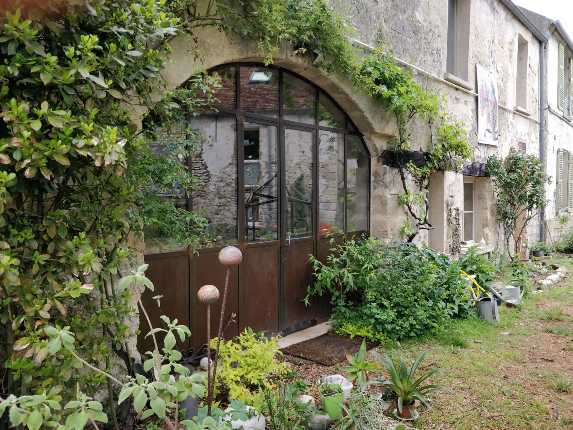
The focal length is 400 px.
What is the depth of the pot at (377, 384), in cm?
301.0
